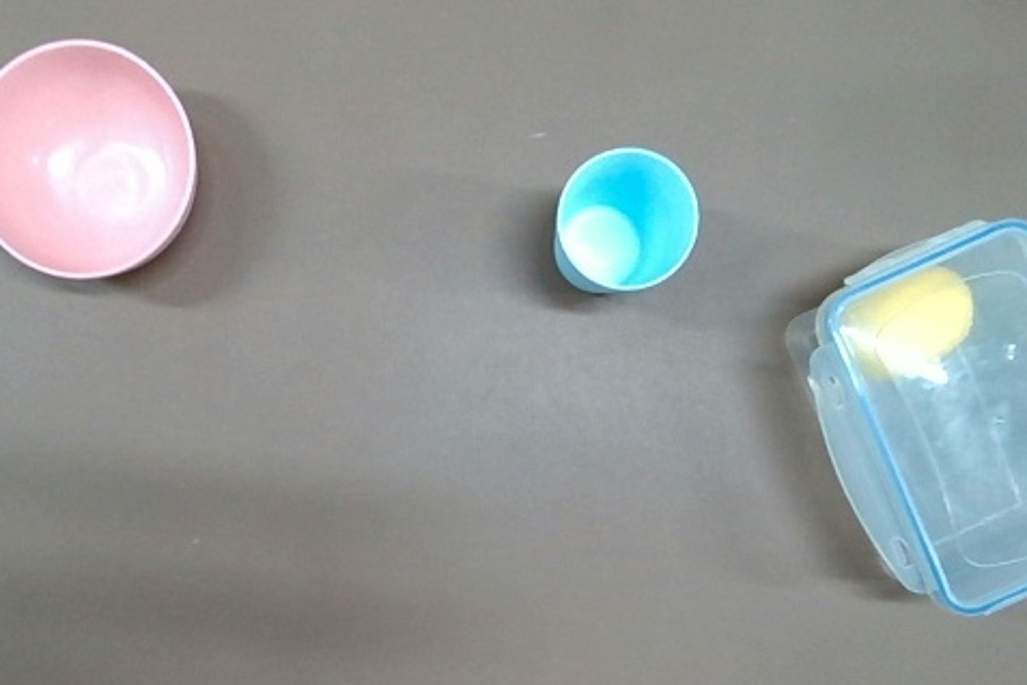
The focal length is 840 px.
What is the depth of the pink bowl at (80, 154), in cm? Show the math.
Physical span ≈ 13.4 cm
Opposite edges: (79, 42), (79, 278)
Apparent span = 278 − 42 = 236 px
Depth = focal length × physical span / apparent span = 840 × 13.4 / 236 = 47.7 cm
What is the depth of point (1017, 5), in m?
0.51
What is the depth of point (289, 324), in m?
0.53
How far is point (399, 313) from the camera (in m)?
0.53
